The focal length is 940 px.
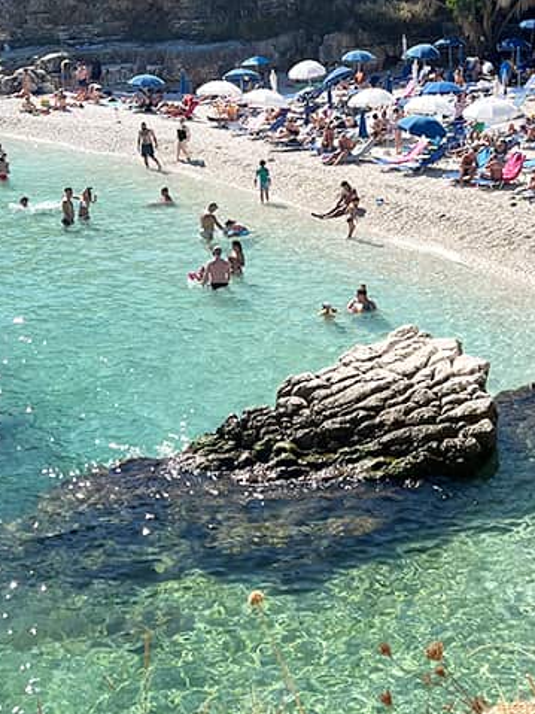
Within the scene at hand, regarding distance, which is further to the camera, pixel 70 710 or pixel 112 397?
pixel 112 397

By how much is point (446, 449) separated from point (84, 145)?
25068 millimetres

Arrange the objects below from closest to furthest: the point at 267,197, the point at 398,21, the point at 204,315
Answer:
the point at 204,315 → the point at 267,197 → the point at 398,21

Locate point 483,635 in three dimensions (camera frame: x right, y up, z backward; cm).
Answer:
(203, -256, -902)

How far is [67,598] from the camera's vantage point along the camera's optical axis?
10.5m

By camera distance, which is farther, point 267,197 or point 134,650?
point 267,197

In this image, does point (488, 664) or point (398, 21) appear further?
point (398, 21)

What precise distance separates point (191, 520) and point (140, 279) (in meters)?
9.82

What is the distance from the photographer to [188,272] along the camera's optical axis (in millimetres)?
20865

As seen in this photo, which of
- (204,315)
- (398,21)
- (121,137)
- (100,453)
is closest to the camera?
(100,453)

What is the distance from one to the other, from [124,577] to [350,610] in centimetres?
254

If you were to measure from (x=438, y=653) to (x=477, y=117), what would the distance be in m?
21.3

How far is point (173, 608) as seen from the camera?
10.0m

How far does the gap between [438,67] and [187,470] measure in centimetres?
3146

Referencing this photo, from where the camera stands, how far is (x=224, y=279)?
19.4m

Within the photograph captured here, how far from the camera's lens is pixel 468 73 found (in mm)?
36259

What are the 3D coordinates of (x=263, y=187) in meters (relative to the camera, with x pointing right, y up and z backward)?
(-0.13, 4.65, -25.32)

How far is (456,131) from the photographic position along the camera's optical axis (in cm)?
2832

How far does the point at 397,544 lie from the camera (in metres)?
10.8

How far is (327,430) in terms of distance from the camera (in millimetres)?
12735

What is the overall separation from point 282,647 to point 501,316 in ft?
31.3

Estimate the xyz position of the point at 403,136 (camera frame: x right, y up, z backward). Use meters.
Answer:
(4.29, 6.99, -28.87)

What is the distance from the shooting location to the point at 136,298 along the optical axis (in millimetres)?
19390
